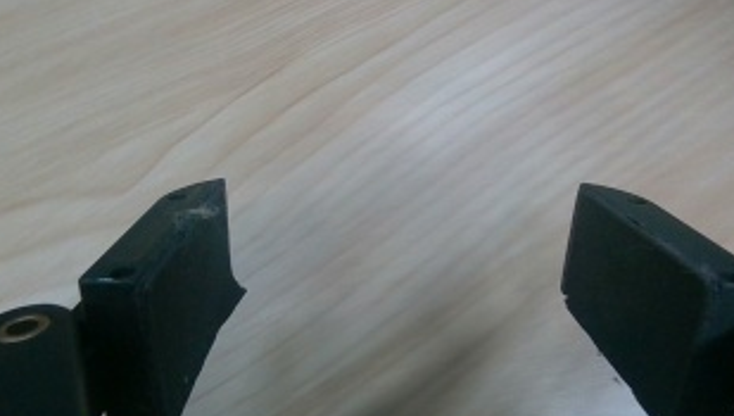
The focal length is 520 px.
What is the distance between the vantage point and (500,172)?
0.147 metres

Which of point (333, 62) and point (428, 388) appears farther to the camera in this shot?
point (333, 62)

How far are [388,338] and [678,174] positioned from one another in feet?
0.312

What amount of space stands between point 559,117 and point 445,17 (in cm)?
5.2

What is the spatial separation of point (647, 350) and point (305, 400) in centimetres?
7.3

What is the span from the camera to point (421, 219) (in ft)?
0.459

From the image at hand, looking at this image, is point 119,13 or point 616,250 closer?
point 616,250

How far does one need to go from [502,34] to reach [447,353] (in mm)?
107

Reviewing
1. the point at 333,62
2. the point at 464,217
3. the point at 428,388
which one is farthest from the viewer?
the point at 333,62

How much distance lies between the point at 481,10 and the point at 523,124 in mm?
49

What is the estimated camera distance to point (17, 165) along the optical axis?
0.146 meters

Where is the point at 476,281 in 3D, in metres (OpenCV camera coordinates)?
(0.028, 0.019, 0.132)

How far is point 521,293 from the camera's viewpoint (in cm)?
13.1

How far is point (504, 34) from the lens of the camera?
0.562 feet

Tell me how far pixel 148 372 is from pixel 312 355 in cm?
5.8

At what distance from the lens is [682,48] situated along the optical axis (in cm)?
17.0

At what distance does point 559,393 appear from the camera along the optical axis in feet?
0.393

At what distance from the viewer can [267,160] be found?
14.8cm

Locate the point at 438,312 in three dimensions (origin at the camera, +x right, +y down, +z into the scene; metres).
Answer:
(0.017, 0.026, 0.128)

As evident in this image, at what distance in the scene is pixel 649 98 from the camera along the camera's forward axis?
0.524 ft

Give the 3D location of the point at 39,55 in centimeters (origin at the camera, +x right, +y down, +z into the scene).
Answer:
(-10.8, -5.0, 16.5)

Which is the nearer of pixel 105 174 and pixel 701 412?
pixel 701 412

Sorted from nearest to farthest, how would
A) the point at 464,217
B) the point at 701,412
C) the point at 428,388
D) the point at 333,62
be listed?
the point at 701,412
the point at 428,388
the point at 464,217
the point at 333,62
